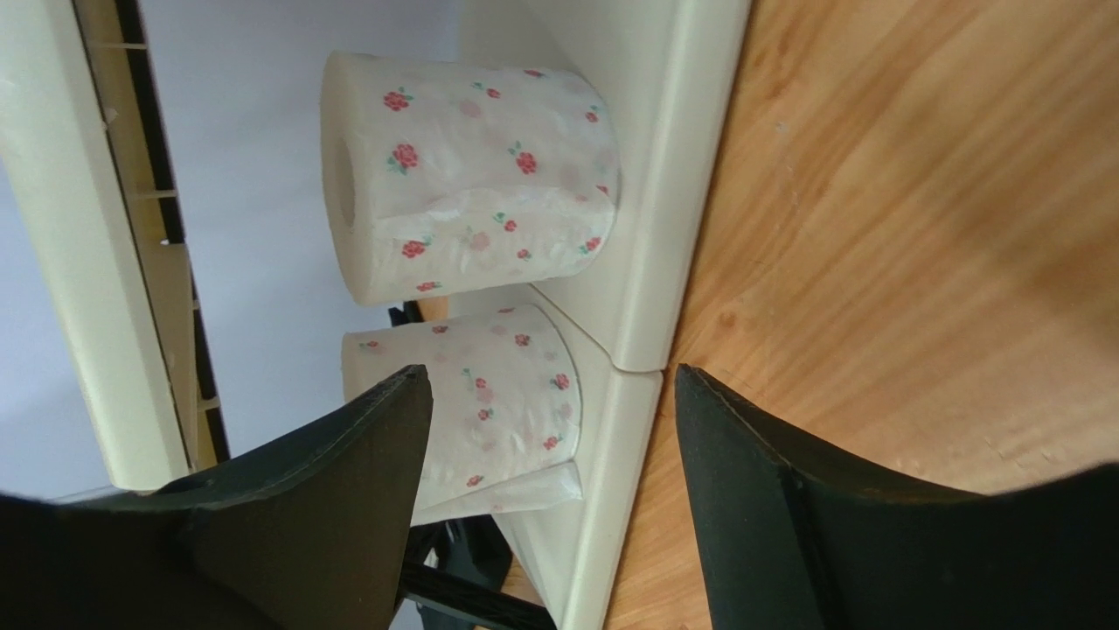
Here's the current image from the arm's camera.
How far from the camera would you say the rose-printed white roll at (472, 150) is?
233 millimetres
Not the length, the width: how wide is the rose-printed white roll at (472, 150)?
100 millimetres
